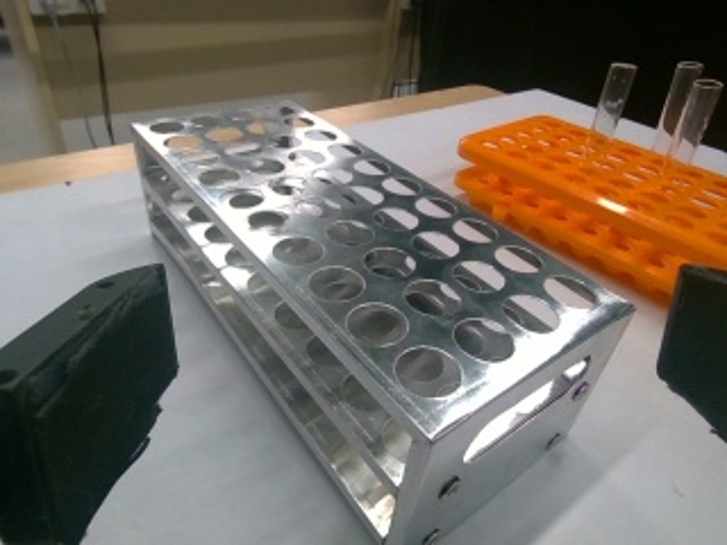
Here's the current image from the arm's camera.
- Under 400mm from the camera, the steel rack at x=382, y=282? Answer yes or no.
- yes
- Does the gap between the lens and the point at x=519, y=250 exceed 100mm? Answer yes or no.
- yes
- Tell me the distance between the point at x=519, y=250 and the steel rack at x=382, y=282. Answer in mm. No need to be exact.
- They're about 64mm apart.
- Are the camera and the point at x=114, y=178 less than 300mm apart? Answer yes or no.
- no
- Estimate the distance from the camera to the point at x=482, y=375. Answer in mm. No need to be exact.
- Around 140mm.
